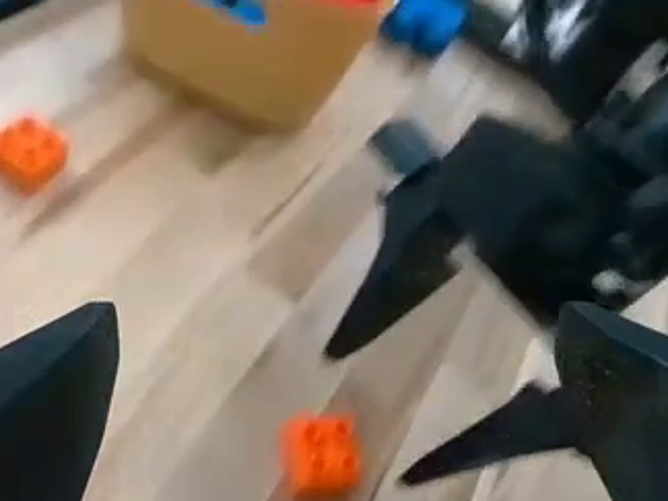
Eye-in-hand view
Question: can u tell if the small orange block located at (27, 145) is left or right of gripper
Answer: I'd say left.

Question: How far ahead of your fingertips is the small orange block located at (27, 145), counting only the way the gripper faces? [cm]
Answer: Roughly 26.3 centimetres ahead of the tips.

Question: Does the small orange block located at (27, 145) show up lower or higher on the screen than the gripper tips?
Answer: In the photo, the small orange block located at (27, 145) appears higher than the gripper tips.

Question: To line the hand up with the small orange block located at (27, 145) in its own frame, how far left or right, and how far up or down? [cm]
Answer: Move 15.2 centimetres to the left and 3.1 centimetres down.

